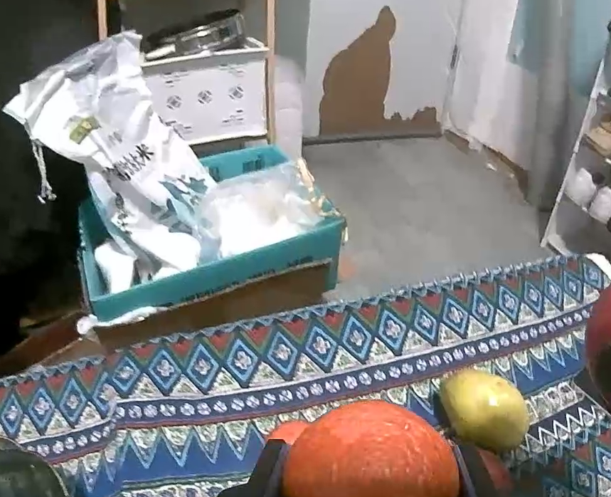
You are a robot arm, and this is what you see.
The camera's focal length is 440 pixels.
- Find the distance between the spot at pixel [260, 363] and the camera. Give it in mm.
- About 376 millimetres.
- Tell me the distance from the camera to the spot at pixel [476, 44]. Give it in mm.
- About 1601 millimetres.
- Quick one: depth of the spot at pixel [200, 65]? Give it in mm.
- About 679 millimetres.
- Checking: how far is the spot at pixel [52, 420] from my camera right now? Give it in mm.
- About 328 millimetres.
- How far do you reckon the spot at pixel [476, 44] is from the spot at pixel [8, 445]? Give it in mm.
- About 1919 millimetres.
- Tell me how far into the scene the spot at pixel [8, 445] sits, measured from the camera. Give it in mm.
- About 264 millimetres.
